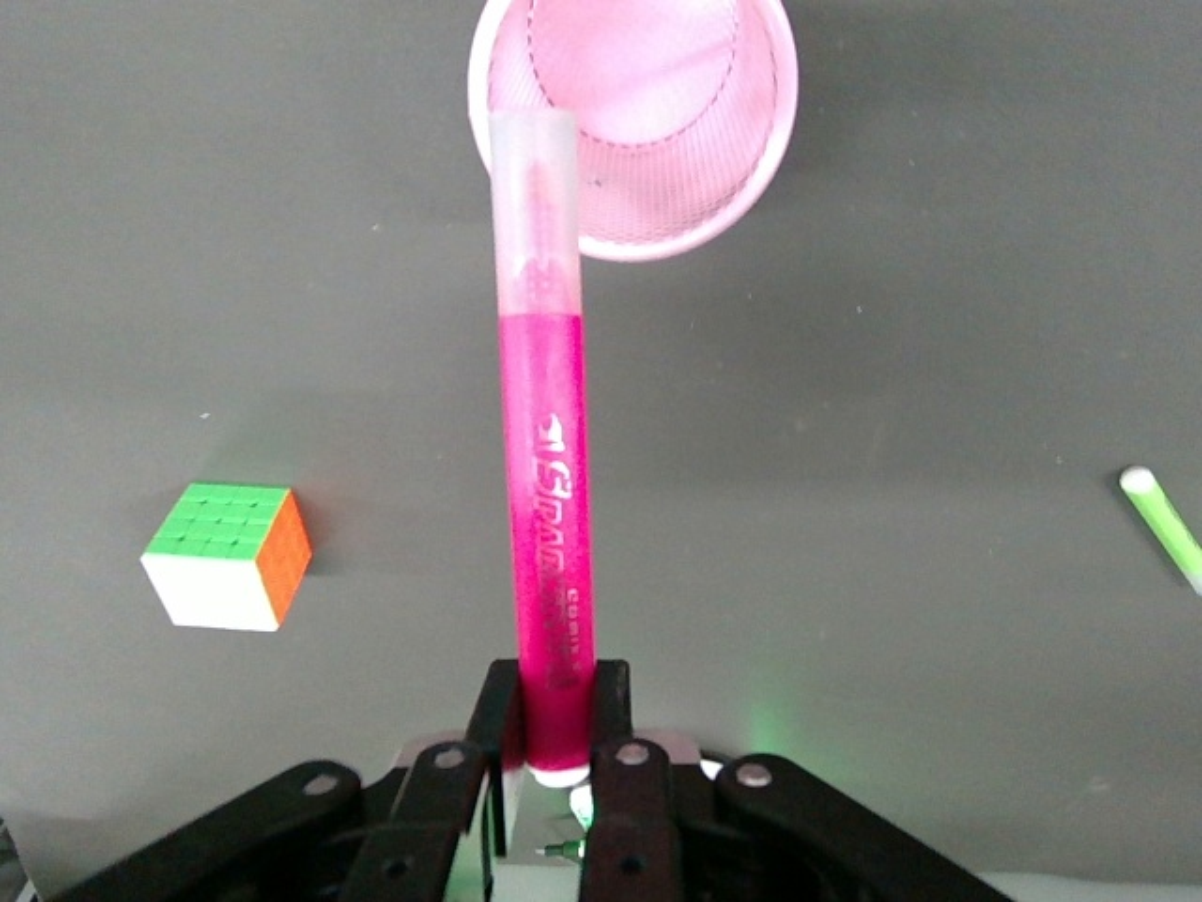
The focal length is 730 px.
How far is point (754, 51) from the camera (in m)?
0.235
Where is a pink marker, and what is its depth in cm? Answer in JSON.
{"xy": [539, 311], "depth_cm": 13.0}
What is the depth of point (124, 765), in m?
0.657
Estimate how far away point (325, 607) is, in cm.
50.2
